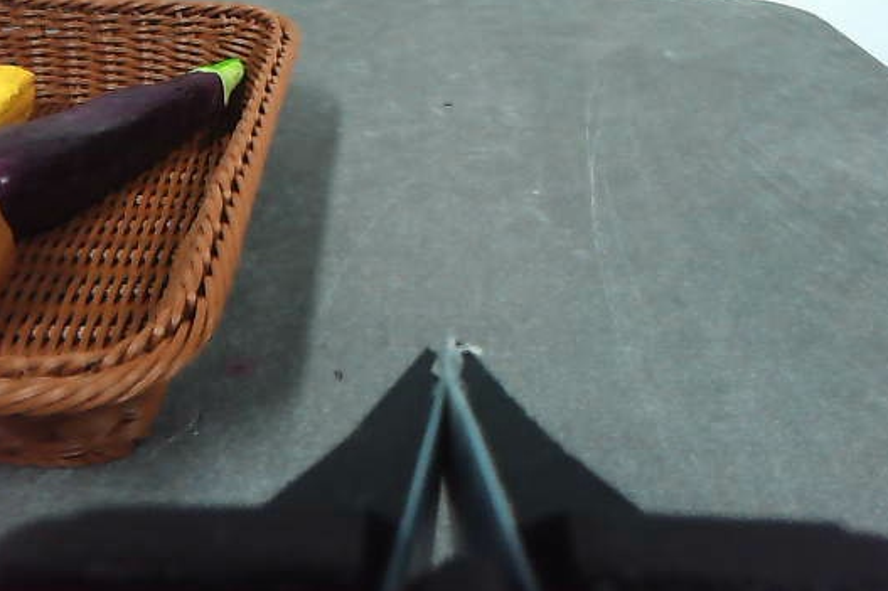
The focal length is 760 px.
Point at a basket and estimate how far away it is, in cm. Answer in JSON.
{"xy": [122, 288], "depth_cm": 30.2}
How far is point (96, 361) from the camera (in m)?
0.198
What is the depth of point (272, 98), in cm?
34.0
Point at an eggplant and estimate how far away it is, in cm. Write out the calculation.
Position in the image: (88, 149)
Edge pixels: (89, 101), (118, 188)
Span in the image = √((118 - 89)² + (188 - 101)²) = 92 px
True span ≈ 4.1 cm
Distance from the camera = focal length · true span / span in the image = 760 · 4.1 / 92 = 33.9 cm
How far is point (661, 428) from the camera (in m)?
0.278
